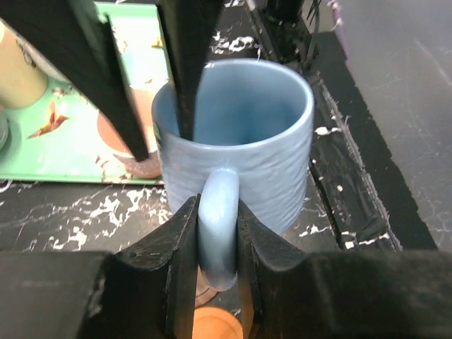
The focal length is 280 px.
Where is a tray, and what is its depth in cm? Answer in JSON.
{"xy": [71, 153], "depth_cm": 37.6}
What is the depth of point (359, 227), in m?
0.366
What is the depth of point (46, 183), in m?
0.365
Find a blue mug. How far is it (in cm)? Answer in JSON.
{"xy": [247, 153], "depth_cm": 12.8}
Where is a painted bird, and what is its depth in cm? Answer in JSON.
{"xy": [54, 119], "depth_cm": 39.2}
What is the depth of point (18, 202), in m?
0.355
